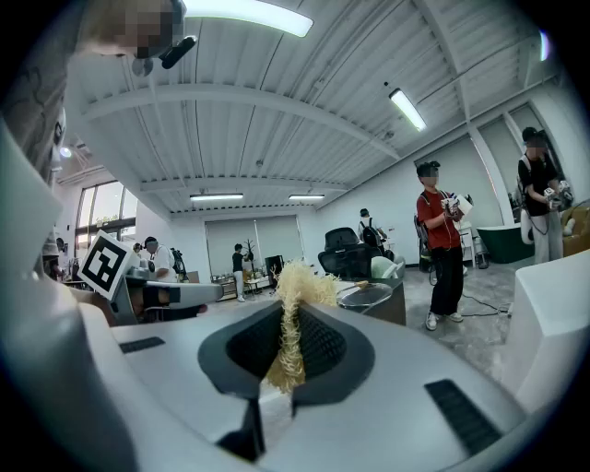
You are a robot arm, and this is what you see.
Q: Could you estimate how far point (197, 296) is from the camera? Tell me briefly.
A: The camera sees point (197, 296) at a depth of 0.13 meters.
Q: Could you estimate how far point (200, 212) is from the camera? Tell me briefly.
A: The camera sees point (200, 212) at a depth of 4.09 meters.
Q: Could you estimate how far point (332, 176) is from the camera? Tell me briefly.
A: The camera sees point (332, 176) at a depth of 3.70 meters.
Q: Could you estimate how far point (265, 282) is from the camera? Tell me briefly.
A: The camera sees point (265, 282) at a depth of 4.39 meters.
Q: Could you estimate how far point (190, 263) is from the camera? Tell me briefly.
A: The camera sees point (190, 263) at a depth of 3.74 meters.
